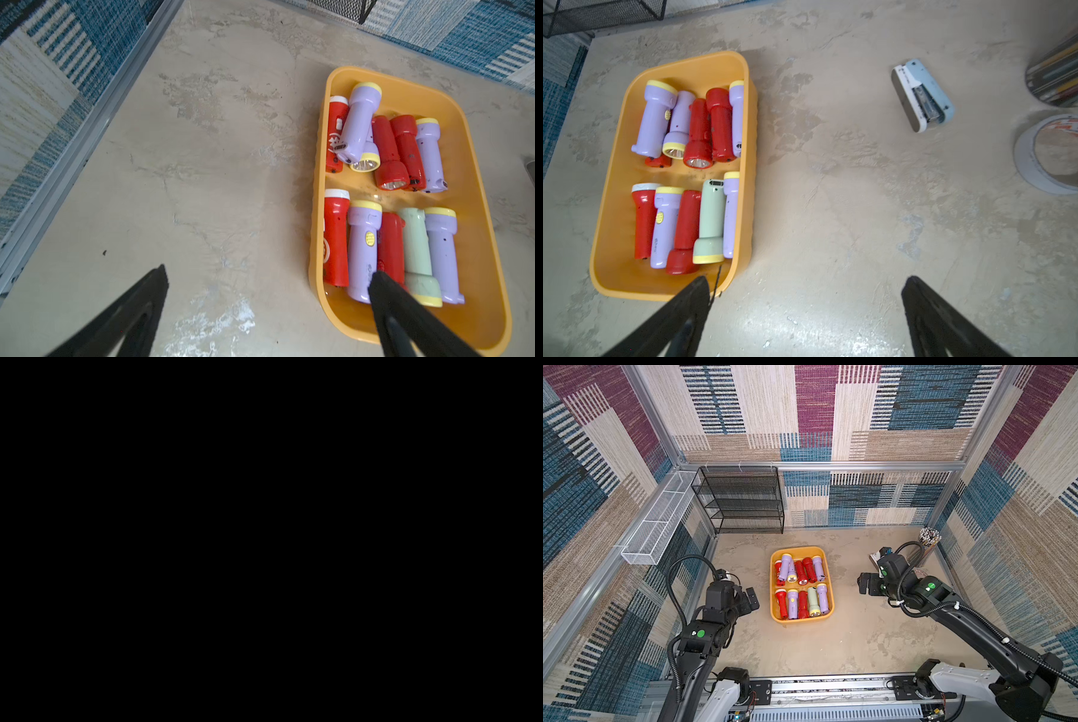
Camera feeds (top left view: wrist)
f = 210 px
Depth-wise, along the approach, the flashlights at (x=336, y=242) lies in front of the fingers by 140mm.
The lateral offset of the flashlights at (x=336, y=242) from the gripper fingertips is 86mm right.
